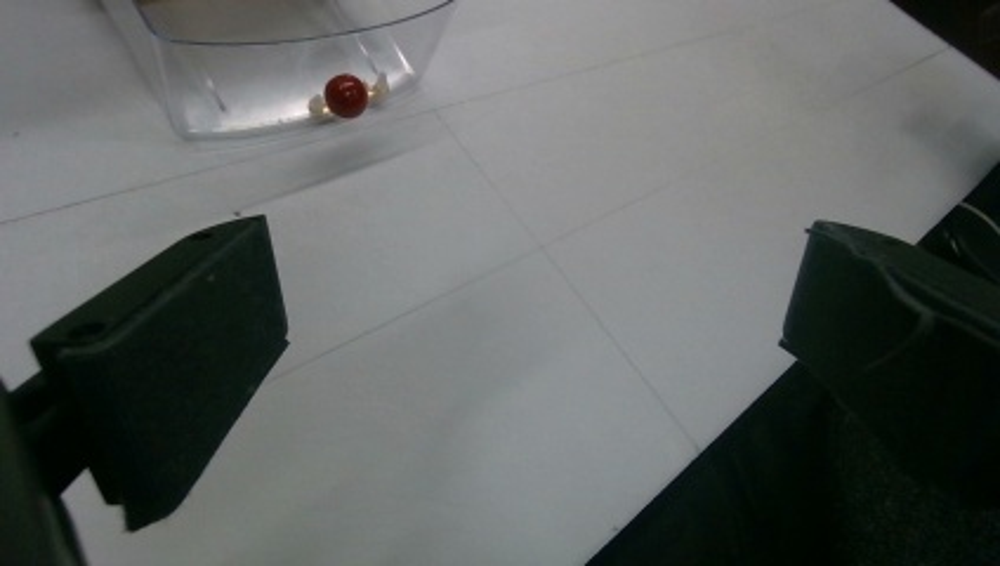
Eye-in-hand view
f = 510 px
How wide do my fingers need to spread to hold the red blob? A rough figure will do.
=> 16 mm
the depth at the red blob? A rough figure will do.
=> 201 mm
